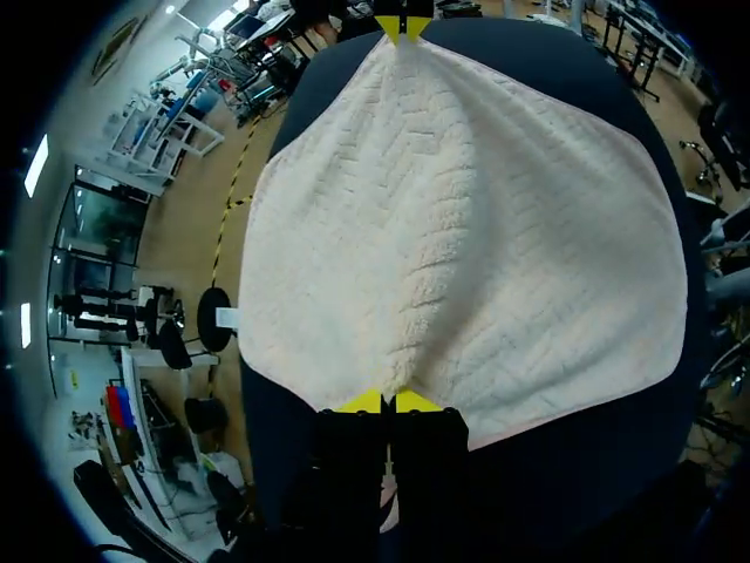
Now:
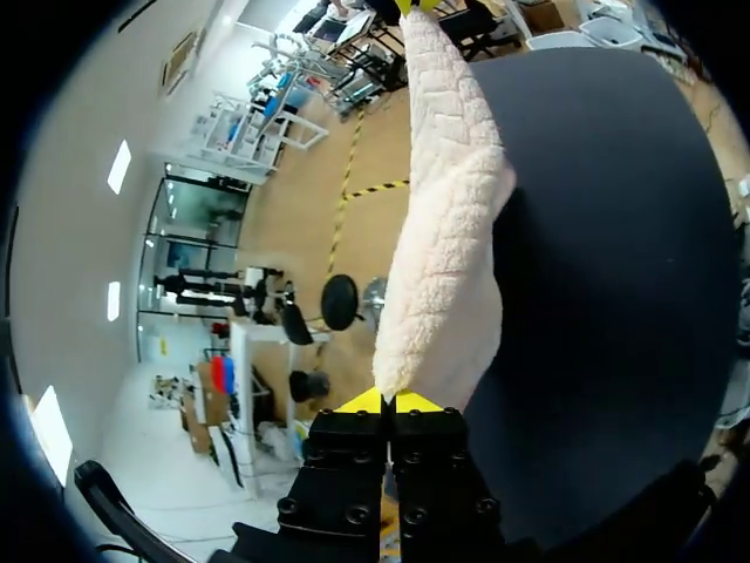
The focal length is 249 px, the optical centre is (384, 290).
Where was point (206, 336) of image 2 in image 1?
[114, 365]
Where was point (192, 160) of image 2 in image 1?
[99, 164]
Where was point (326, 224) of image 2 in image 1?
[212, 236]
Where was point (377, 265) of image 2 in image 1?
hidden
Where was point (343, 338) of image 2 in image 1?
[229, 359]
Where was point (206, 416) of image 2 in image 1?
[119, 455]
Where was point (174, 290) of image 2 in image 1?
[72, 312]
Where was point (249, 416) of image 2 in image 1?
[152, 453]
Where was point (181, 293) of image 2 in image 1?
[78, 316]
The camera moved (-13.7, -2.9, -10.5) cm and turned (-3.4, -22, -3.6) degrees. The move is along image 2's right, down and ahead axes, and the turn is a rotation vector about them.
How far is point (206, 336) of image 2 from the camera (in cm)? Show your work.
Same point in image 1: (114, 365)
Lens distortion: too large to triangulate
Depth ≈ 323.8 cm
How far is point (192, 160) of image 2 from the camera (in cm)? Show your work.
Same point in image 1: (99, 164)
Lens distortion: too large to triangulate
Depth ≈ 211.9 cm
